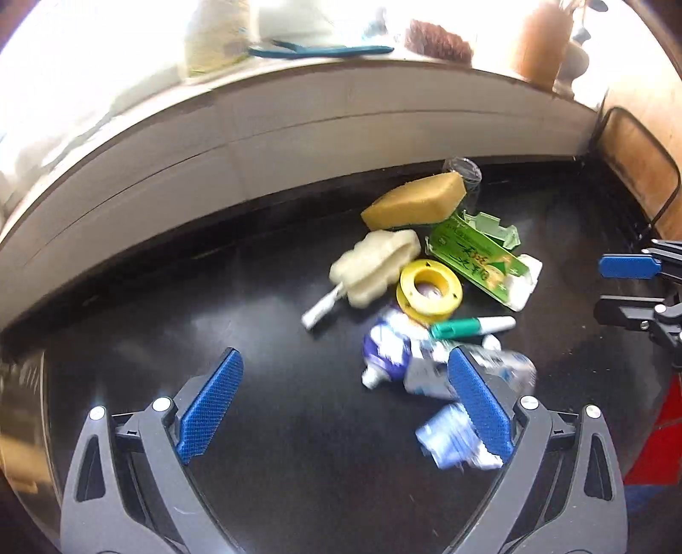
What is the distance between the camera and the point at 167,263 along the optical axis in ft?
0.862

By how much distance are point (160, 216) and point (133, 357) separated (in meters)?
0.157

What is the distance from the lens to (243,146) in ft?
0.671

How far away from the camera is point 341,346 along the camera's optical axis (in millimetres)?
221

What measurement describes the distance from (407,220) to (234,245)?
0.621ft

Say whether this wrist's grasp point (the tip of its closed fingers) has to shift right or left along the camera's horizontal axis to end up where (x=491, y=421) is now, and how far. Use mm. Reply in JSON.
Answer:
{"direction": "right", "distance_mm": 50}

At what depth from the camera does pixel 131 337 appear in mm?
221

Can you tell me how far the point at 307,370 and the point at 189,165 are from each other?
21.3 centimetres

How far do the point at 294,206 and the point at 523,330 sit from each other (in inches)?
10.87

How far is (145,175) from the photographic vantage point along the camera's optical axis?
7.12 inches

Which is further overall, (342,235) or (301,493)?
(342,235)

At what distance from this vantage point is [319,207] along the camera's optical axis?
28.2 cm

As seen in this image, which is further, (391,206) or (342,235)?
(342,235)

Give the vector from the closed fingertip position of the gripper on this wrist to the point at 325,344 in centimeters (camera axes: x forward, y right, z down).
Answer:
(9.2, -1.5, 2.4)

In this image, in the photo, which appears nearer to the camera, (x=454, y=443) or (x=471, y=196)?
(x=454, y=443)

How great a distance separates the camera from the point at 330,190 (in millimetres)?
270

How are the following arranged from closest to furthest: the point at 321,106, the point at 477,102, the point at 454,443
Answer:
the point at 454,443, the point at 321,106, the point at 477,102

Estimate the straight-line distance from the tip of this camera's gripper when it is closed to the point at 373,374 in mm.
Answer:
79

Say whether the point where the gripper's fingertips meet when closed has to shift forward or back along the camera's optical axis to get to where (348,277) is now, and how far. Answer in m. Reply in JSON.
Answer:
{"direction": "forward", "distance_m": 0.086}

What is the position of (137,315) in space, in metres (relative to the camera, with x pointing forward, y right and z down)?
(0.235, -0.240, 0.044)

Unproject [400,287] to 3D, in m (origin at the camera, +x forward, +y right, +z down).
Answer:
(0.227, 0.051, 0.009)

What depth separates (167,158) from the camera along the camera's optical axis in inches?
7.07

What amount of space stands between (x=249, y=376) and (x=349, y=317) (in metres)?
0.105

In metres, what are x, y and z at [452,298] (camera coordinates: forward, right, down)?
(0.207, 0.093, 0.018)

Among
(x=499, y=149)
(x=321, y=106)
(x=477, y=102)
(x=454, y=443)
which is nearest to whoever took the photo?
(x=454, y=443)

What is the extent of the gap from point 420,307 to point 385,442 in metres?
0.115

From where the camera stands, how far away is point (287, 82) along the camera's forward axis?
0.551 feet
